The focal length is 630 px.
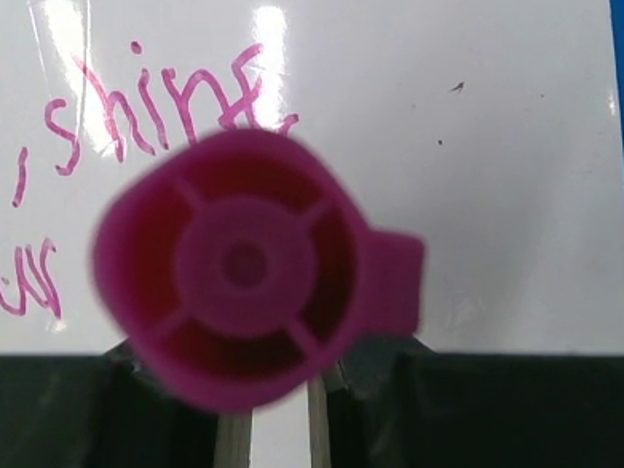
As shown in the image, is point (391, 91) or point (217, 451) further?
point (391, 91)

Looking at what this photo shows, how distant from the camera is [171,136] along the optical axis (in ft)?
0.586

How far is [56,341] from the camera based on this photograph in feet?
0.736

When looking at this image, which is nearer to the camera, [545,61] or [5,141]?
[545,61]

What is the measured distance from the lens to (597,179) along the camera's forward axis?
0.150 meters

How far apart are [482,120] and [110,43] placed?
0.104 meters

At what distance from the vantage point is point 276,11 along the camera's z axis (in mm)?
154

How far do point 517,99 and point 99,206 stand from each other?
0.128 metres

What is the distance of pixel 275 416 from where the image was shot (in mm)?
212

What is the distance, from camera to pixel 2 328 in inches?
9.04

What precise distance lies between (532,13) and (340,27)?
0.045 metres

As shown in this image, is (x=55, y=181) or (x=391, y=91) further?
(x=55, y=181)

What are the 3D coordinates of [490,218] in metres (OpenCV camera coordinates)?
(0.046, -0.004, 0.162)

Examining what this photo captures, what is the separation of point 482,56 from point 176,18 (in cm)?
8.0

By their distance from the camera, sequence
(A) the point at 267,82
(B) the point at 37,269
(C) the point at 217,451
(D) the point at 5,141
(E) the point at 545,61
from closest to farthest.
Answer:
(C) the point at 217,451
(E) the point at 545,61
(A) the point at 267,82
(D) the point at 5,141
(B) the point at 37,269

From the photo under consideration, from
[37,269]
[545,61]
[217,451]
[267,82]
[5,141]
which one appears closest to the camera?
[217,451]

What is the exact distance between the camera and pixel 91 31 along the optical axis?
0.171 metres

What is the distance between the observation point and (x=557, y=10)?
137mm

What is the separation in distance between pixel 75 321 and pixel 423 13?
0.158 meters

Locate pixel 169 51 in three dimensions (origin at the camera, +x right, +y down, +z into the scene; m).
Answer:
(-0.039, -0.050, 0.168)

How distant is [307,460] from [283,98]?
4.90 inches

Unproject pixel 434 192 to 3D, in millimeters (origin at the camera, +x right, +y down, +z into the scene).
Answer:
(32, -11, 163)

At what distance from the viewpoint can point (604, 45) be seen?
0.137 m
